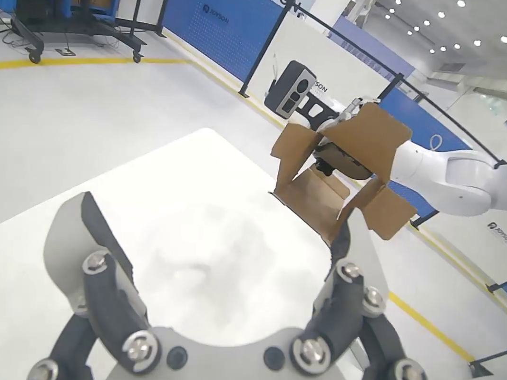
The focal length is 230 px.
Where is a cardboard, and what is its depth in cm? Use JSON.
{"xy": [370, 137], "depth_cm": 17.0}
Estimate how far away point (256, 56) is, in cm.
284.1
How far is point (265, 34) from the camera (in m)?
2.672
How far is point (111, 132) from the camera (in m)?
1.417
